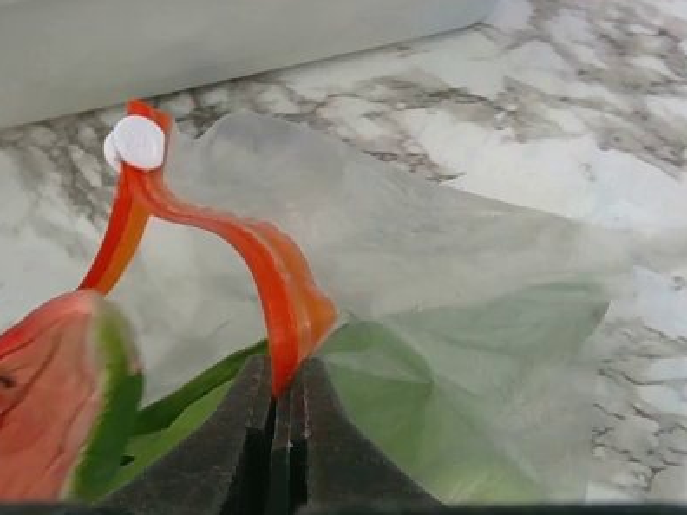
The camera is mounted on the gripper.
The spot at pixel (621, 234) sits 16.4 in from the camera.
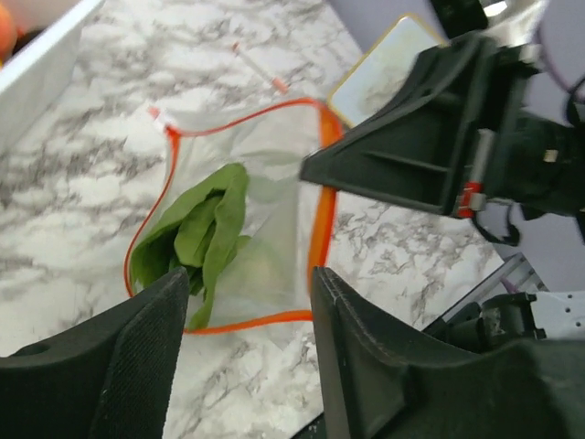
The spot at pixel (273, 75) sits 27.9 in from the camera.
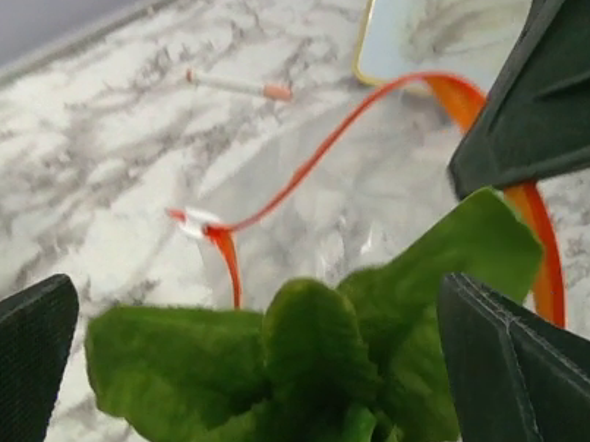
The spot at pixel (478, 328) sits 4.8 in from the camera.
